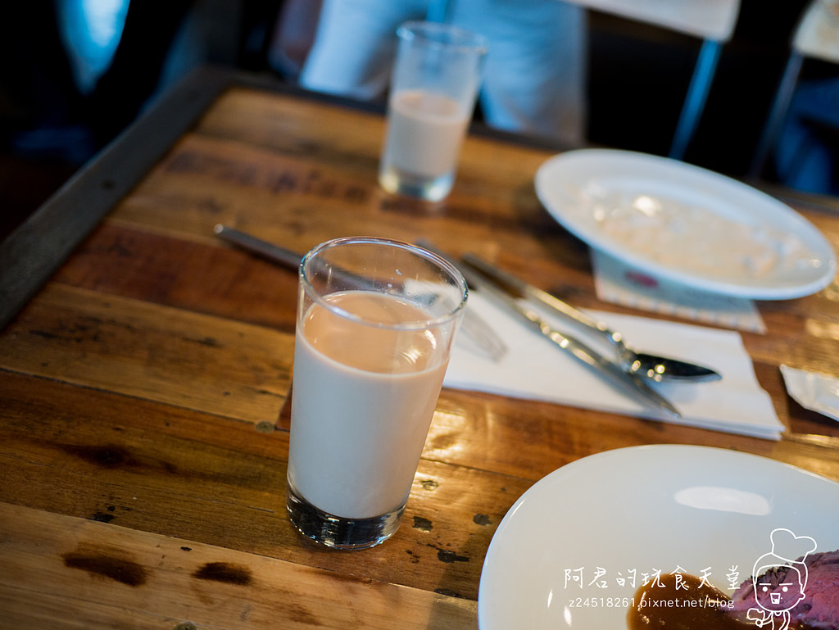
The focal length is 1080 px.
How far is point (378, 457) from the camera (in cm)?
41.4
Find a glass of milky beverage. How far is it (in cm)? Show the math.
Location: (365, 382)
Edge pixels: (337, 546), (390, 242)
Apparent span = √((390 - 337)² + (546 - 242)²) = 309 px
Physical span ≈ 11.9 cm
Distance from the camera = focal length × physical span / apparent span = 1080 × 11.9 / 309 = 41.6 cm
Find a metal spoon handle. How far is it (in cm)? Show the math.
Location: (544, 299)
Edge pixels: (463, 255), (623, 341)
Apparent span = √((623 - 463)² + (341 - 255)²) = 182 px
Physical span ≈ 9.9 cm
Distance from the camera = focal length × physical span / apparent span = 1080 × 9.9 / 182 = 58.7 cm
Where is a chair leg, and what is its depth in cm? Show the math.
Location: (777, 115)
Edge pixels: (754, 179), (799, 53)
Apparent span = √((799 - 754)² + (179 - 53)²) = 134 px
Physical span ≈ 16.2 cm
Distance from the camera = focal length × physical span / apparent span = 1080 × 16.2 / 134 = 130.6 cm
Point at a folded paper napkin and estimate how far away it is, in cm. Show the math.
Location: (595, 392)
Edge pixels: (454, 349), (768, 396)
Apparent span = √((768 - 454)² + (396 - 349)²) = 317 px
Physical span ≈ 15.8 cm
Distance from the camera = focal length × physical span / apparent span = 1080 × 15.8 / 317 = 53.8 cm
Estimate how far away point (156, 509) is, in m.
0.432
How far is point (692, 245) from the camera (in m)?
0.666
